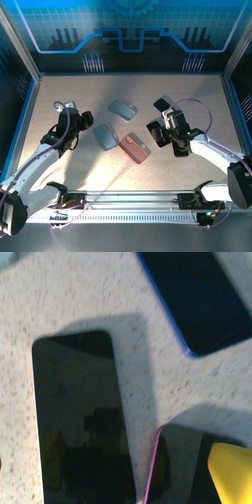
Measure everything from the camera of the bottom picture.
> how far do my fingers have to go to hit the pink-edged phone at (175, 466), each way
right by 55 mm; down by 58 mm; forward by 44 mm
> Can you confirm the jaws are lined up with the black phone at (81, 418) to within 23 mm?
no
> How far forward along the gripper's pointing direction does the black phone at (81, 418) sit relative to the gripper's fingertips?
~72 mm
